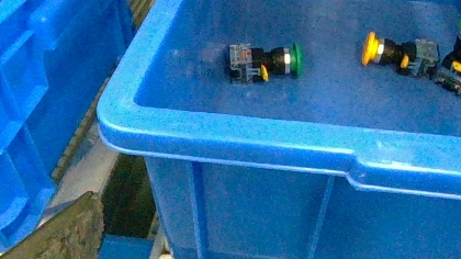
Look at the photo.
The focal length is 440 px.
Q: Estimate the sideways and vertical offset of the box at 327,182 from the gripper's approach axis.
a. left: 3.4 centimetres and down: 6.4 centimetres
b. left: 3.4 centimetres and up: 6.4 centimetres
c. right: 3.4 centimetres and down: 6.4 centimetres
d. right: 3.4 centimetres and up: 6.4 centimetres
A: c.
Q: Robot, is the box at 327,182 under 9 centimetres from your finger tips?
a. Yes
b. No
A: b.
